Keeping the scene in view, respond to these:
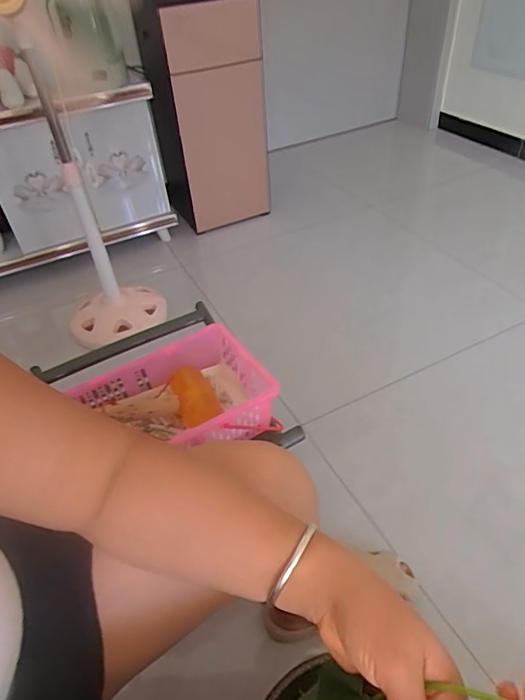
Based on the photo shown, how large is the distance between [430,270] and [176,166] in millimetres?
905

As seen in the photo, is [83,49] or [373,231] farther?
[373,231]

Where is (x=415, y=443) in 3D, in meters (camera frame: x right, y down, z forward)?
(0.336, 0.205, 1.035)

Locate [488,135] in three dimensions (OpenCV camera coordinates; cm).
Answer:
(96.1, -91.2, 200.0)

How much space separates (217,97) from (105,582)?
1.43 metres

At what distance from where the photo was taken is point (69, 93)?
4.265ft

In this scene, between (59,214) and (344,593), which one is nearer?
(344,593)

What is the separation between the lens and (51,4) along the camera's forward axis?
3.922ft

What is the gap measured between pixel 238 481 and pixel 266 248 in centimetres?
137.6

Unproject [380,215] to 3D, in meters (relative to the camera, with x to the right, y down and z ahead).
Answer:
(0.450, -0.514, 1.800)

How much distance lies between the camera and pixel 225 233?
5.609 ft

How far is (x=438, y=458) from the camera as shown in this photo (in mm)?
1008

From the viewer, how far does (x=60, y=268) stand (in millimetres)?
1517

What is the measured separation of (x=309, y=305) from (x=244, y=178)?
52.5 centimetres

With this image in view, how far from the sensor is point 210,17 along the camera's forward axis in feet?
4.14

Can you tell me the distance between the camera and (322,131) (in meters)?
2.52

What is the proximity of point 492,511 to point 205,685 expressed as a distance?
0.74 metres

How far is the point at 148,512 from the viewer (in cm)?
36.6

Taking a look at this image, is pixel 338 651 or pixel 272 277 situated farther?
pixel 272 277

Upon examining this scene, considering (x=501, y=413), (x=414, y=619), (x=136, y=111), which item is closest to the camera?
(x=414, y=619)

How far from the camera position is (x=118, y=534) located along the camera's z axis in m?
0.37

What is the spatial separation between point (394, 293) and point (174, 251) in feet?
2.59

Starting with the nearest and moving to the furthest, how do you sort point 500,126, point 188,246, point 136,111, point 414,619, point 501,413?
point 414,619
point 501,413
point 136,111
point 188,246
point 500,126
